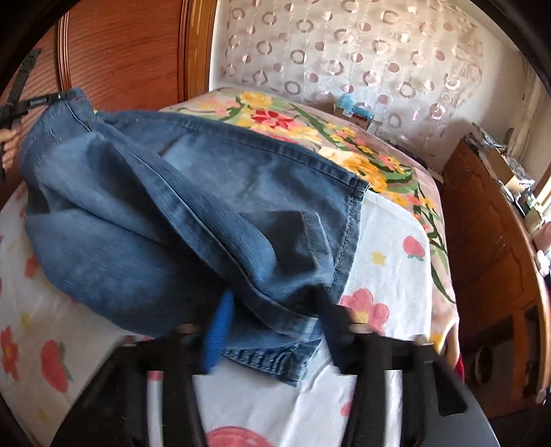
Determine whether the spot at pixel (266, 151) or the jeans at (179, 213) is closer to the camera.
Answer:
The jeans at (179, 213)
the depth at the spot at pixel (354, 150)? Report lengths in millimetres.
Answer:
Around 855 mm
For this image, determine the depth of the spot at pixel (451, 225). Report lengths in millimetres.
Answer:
Around 1131 mm
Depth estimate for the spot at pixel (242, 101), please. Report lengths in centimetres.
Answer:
Around 95.6 cm
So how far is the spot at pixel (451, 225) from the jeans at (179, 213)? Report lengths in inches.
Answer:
Around 65.4 in
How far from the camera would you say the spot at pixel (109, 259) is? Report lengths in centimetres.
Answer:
Around 12.8 cm
